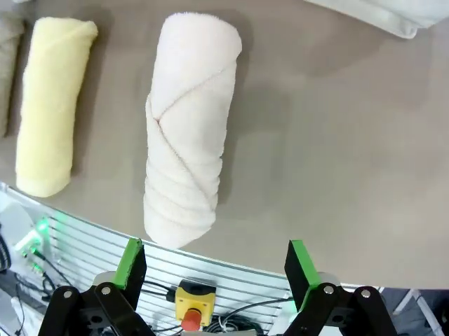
Query: How wide is the white towel at (189, 98) from the gripper's point of view?
A: 3in B: 4in
Result: A
Query: Give me the depth of the pale yellow towel at (61, 41).
A: 15in B: 8in
Result: B
